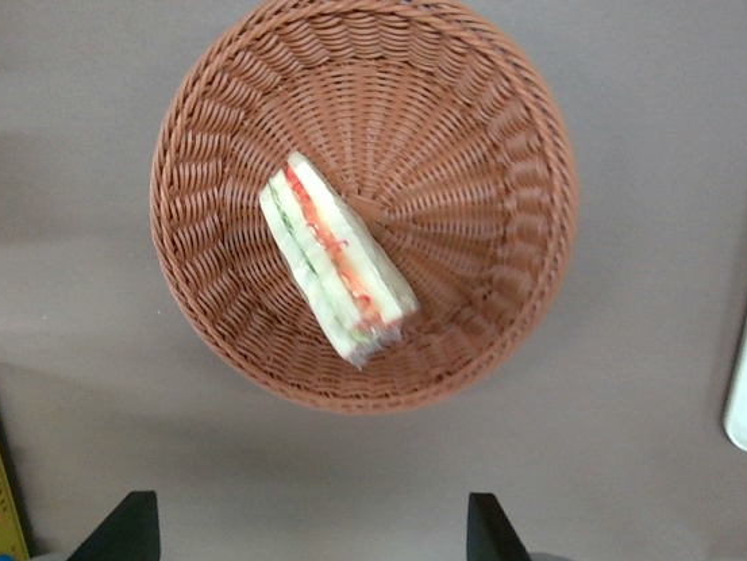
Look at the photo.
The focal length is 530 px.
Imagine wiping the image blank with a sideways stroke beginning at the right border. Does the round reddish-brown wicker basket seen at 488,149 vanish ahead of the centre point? yes
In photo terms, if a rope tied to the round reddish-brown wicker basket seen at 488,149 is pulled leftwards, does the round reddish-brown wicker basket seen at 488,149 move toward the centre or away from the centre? toward the centre
